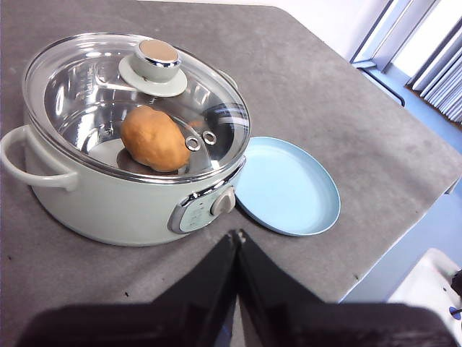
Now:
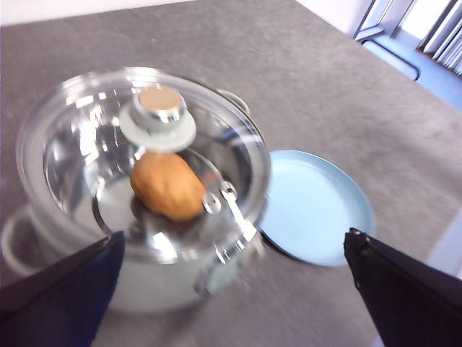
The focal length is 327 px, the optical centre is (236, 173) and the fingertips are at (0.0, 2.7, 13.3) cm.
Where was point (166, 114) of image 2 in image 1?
[163, 64]
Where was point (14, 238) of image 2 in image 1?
[9, 147]
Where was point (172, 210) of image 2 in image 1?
[156, 158]
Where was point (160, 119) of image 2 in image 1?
[156, 64]
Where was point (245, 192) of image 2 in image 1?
[224, 153]
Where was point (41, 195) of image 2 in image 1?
[41, 116]
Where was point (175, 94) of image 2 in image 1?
[173, 51]
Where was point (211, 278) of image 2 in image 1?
[184, 214]
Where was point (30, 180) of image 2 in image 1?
[32, 103]
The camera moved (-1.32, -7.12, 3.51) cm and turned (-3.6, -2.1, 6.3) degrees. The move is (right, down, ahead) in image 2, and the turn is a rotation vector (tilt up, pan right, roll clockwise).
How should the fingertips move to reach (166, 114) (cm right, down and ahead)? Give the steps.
Match in image 1: (163, 64)
Lens distortion: small
With the camera's turn undone = (163, 64) rotated by (3.6, 2.1, -6.3) degrees = (161, 50)
Shift in y = 50 - 114 = -64 px
Pixels from centre = 50 - 173 = -123 px
Depth = (focal length · move down - pixels from centre · move ahead) / shift = (327 · (-7.12) - (-123) · 3.51) / (-64) = (-2328.24 - (-431.73)) / (-64) = -1896.51 / (-64) = 29.6 cm
Right of the camera = (x - centre x) · depth / focal length = (166 - 236) · 29.6 / 327 = -6.3 cm
Down from the camera = (y - centre y) · depth / focal length = (114 - 173) · 29.6 / 327 = -5.3 cm
From the fingertips = (right, down, depth) - fingertips = (-6.3, -5.3, 29.6) - (0.0, 2.7, 13.3) = (-6.3, -8.0, 16.3) cm
Is that point where the fingertips would close? no
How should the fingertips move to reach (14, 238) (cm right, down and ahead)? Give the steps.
Match in image 1: (9, 147)
Lens distortion: small
With the camera's turn undone = (9, 147) rotated by (3.6, 2.1, -6.3) degrees = (23, 151)
Shift in y = 151 - 238 = -87 px
Pixels from centre = 151 - 173 = -22 px
Depth = (focal length · move down - pixels from centre · move ahead) / shift = (327 · (-7.12) - (-22) · 3.51) / (-87) = (-2328.24 - (-77.22)) / (-87) = -2251.02 / (-87) = 25.9 cm
Right of the camera ≈ -17.4 cm
Down from the camera ≈ 5.1 cm
From the fingertips = (right, down, depth) - fingertips = (-17.4, 5.1, 25.9) - (0.0, 2.7, 13.3) = (-17.4, 2.4, 12.6) cm
Is that point where the fingertips would close? no
